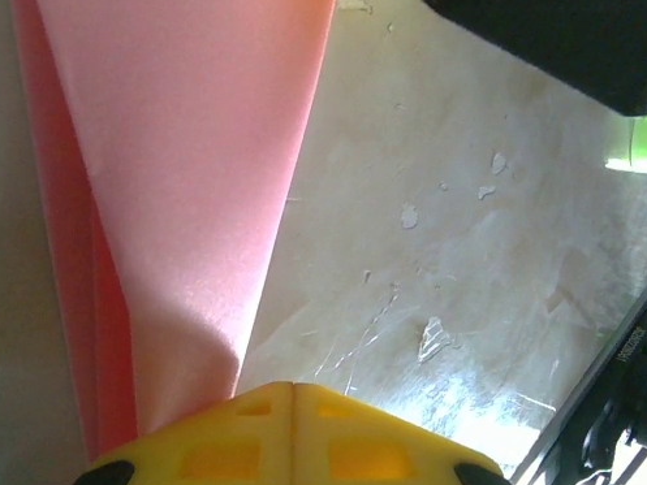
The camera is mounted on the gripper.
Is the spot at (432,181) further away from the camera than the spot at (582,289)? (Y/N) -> N
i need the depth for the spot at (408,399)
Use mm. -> approximately 149 mm
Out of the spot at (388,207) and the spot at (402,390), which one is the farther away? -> the spot at (402,390)
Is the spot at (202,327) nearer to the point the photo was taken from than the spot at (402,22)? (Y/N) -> Y
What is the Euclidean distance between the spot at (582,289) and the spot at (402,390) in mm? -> approximately 148 mm
